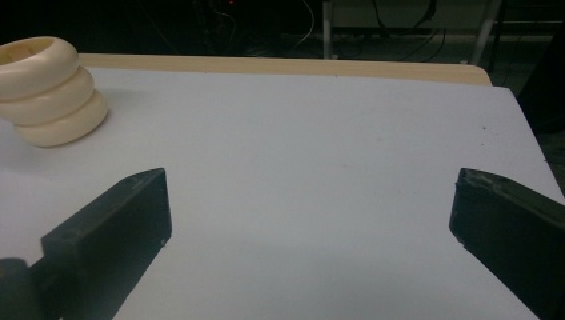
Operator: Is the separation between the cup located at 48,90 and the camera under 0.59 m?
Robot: Yes
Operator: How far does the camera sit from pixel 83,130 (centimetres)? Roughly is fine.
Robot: 34
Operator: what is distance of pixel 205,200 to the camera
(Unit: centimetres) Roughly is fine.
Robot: 25
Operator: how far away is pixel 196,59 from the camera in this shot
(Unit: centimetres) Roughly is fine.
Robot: 53
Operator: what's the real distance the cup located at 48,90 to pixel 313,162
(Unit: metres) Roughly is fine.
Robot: 0.29
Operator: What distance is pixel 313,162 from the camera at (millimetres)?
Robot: 273
